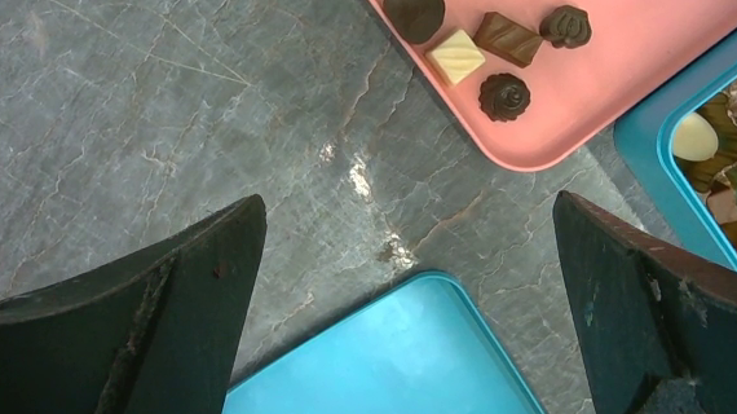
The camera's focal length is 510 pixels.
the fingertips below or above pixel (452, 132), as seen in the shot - Below
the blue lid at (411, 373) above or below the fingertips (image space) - Below
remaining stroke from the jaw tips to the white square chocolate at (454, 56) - 13.7cm
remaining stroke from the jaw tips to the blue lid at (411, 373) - 1.0cm
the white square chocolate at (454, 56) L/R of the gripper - Right
